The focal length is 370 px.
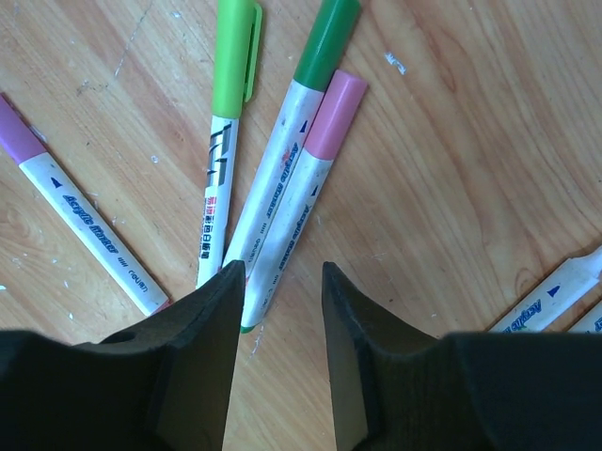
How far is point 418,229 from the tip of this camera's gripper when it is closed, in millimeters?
58

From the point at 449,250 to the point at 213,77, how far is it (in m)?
0.117

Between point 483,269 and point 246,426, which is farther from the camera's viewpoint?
point 246,426

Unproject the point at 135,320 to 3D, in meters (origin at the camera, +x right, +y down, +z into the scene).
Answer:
(-0.087, 0.052, 0.194)

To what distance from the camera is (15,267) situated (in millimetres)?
193

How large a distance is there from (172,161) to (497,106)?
0.416 ft

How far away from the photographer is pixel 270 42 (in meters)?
0.131

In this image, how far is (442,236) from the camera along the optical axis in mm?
150

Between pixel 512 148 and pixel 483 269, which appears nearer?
pixel 512 148

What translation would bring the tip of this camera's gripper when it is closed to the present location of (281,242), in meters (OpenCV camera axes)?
(0.000, -0.011, 0.002)

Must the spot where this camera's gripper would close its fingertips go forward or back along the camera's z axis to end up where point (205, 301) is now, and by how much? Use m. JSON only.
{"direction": "back", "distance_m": 0.049}

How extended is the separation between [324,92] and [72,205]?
0.120 metres

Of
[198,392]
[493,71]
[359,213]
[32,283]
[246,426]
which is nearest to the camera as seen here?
[198,392]

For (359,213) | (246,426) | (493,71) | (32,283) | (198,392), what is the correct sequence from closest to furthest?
1. (198,392)
2. (493,71)
3. (359,213)
4. (32,283)
5. (246,426)

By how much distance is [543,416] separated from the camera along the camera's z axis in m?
0.030

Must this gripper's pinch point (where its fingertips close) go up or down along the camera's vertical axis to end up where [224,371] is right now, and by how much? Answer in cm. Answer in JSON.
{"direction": "down", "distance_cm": 2.5}

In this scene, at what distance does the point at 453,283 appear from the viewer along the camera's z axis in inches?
6.21

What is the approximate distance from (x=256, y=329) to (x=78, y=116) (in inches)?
4.97

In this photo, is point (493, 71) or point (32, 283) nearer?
point (493, 71)

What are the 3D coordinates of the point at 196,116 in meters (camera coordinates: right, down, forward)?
(-0.041, -0.043, 0.145)

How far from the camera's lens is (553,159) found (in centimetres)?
13.2

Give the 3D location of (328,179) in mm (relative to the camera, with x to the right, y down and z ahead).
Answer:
(12, -17, 148)

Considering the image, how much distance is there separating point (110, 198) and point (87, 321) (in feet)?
0.263

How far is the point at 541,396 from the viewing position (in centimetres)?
3.1

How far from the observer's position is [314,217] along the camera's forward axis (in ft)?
0.509

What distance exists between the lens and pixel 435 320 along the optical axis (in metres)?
0.167
